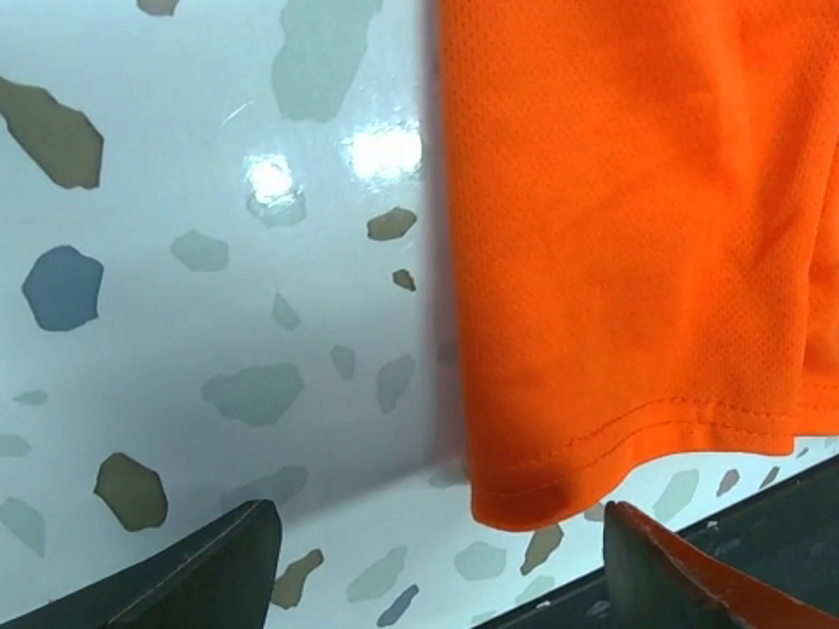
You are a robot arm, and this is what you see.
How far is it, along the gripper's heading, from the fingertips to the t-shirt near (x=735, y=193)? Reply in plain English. The forward distance from the fingertips along the gripper's pointing direction to the t-shirt near (x=735, y=193) is 6.4 cm.
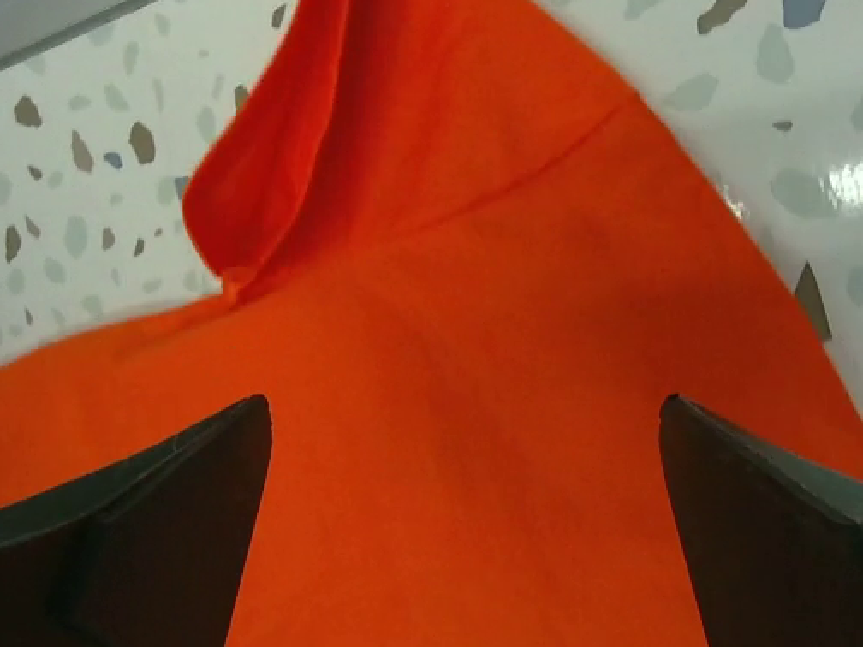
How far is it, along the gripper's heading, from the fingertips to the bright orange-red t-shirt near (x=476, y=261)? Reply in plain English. The forward distance from the fingertips along the gripper's pointing direction to the bright orange-red t-shirt near (x=476, y=261) is 9.1 cm.
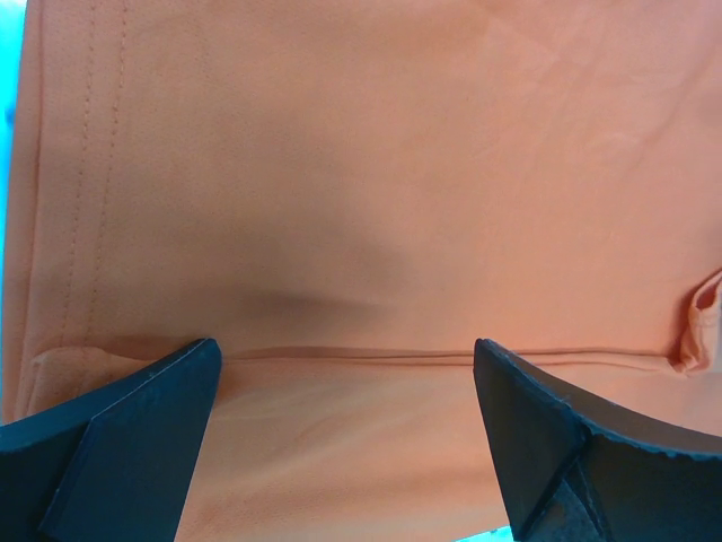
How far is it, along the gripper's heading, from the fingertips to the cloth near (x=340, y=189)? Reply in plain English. The forward distance from the fingertips along the gripper's pointing direction to the cloth near (x=340, y=189) is 4.4 cm.
